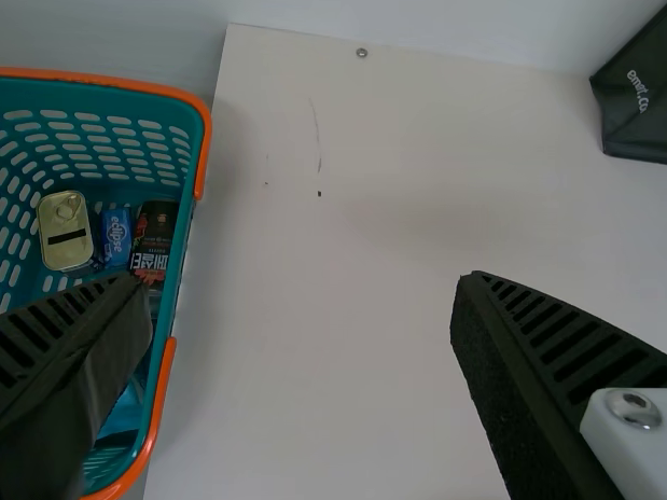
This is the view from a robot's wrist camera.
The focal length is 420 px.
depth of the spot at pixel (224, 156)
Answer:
Roughly 17.9 in from the viewpoint.
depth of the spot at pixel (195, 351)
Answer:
Roughly 15.2 in from the viewpoint.
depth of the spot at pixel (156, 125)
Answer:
Roughly 18.0 in from the viewpoint.
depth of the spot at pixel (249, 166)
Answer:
Roughly 17.9 in from the viewpoint.
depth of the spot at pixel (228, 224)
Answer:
Roughly 17.0 in from the viewpoint.
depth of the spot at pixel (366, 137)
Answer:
Roughly 19.2 in from the viewpoint.
